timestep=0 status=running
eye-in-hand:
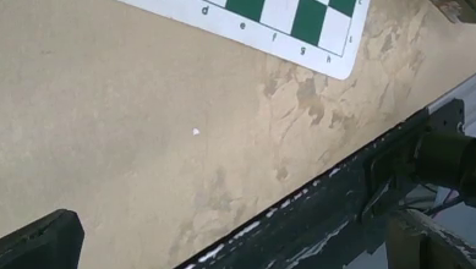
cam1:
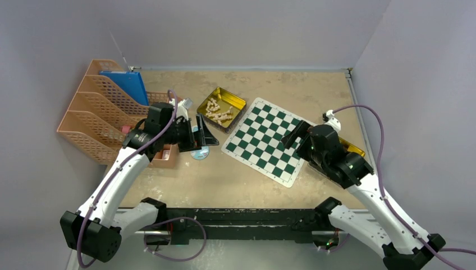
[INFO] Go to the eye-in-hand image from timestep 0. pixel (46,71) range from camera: 0.313 metres.
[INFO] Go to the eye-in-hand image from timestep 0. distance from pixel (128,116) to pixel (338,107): 0.225 metres.
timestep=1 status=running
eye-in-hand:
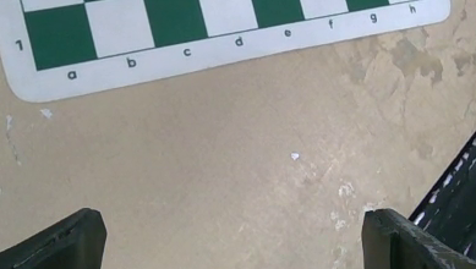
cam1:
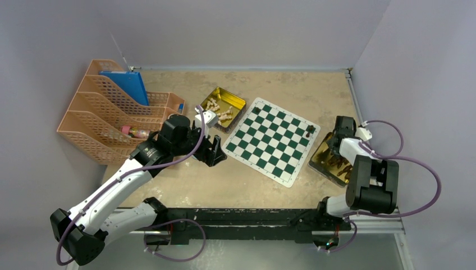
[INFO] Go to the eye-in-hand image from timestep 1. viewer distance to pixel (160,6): 0.353 metres.
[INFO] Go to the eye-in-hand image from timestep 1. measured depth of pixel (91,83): 0.336 metres.
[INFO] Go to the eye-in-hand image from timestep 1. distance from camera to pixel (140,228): 0.336 metres.
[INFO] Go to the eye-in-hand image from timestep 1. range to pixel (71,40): 0.335 metres.
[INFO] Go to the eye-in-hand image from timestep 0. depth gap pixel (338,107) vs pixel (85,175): 0.159 metres.
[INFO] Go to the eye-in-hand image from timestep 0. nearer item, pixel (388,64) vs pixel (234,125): Pixel (234,125).
